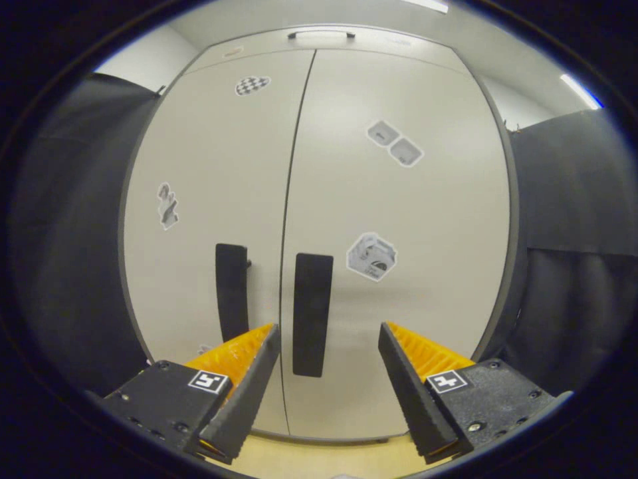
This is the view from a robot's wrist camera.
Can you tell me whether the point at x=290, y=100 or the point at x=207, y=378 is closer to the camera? point at x=207, y=378
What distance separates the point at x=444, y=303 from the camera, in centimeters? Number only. 18.8
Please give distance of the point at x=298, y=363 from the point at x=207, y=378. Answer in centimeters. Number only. 13.9
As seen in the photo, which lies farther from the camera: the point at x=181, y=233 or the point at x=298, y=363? point at x=181, y=233
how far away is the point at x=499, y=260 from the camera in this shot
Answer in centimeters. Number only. 17.8
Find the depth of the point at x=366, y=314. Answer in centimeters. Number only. 19.6
